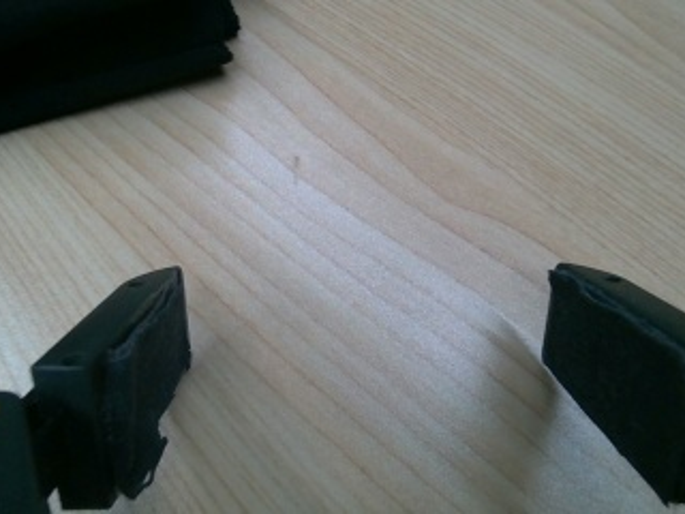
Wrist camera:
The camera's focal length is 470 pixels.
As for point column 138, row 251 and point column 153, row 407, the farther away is point column 138, row 251.
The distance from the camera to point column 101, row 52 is fourteen centimetres.
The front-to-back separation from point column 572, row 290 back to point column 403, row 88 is six centimetres.
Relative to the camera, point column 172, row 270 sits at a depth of eight centimetres.
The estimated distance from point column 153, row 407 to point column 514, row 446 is seven centimetres.
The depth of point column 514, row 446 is ten centimetres.
